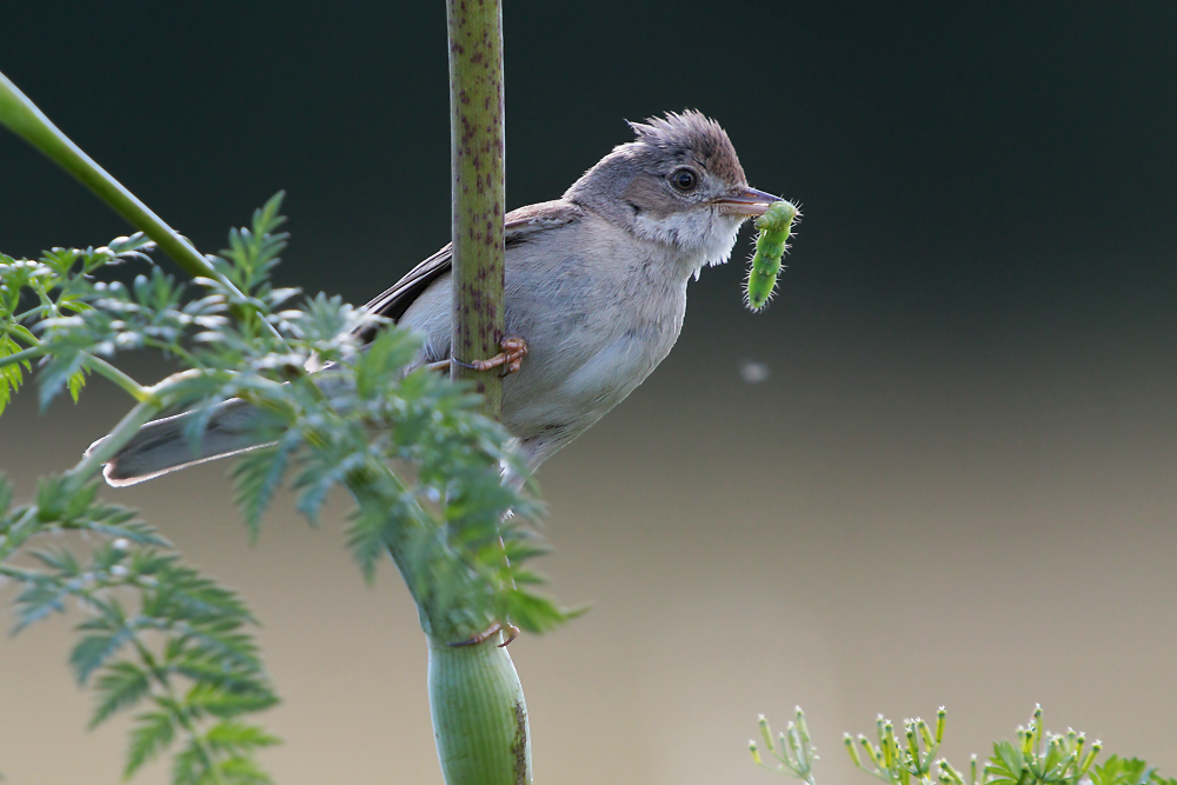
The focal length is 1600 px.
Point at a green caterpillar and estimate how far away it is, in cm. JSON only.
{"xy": [769, 253], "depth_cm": 29.8}
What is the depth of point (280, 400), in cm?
17.2
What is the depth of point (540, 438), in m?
0.325
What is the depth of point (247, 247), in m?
0.178
